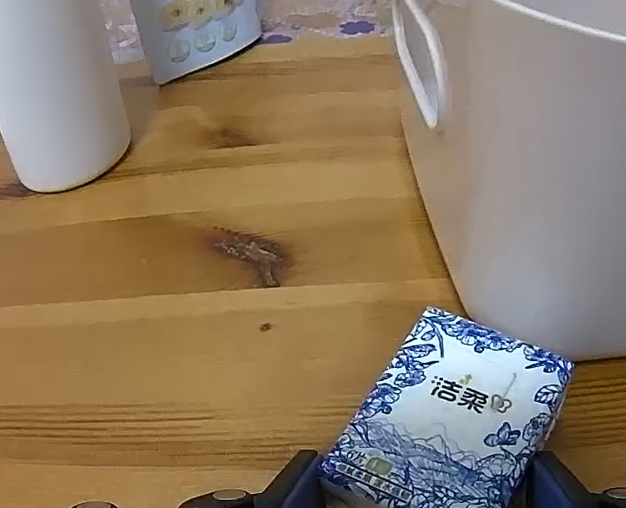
1. Depth to the blue-and-white floral tissue pack located at 451,430, please. Answer in metres. Round it. Answer in JSON.
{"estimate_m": 0.14}
2. Please estimate how far the white flask located at 32,12 lies from the spot at pixel 583,435. Answer in metres. Round it. Answer in JSON.
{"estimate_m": 0.26}
3. Find the real distance, not the image one, between the blue-and-white floral tissue pack located at 451,430 and the wooden table located at 95,355. Answer in metres. Round it. Answer in JSON.
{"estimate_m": 0.13}
4. Which is farther out, the spot at pixel 267,494 or the spot at pixel 583,435? Answer in JSON.
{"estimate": "spot at pixel 583,435"}
5. How far back from the lens is the white flask located at 32,12 (metres)? Round it. Answer in JSON.
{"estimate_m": 0.23}
6. Using depth, how far is the spot at pixel 289,360 from the spot at pixel 267,494 (metres)? Round it. Answer in JSON.
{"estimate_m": 0.09}
7. Taking the spot at pixel 557,202 as the closer one, how much farther is the spot at pixel 281,317 (metres)? Round it. Answer in JSON.
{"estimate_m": 0.08}
8. How far from the camera would you say the wooden table located at 95,355 is (metres)? Round it. Answer in JSON.
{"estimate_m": 0.21}
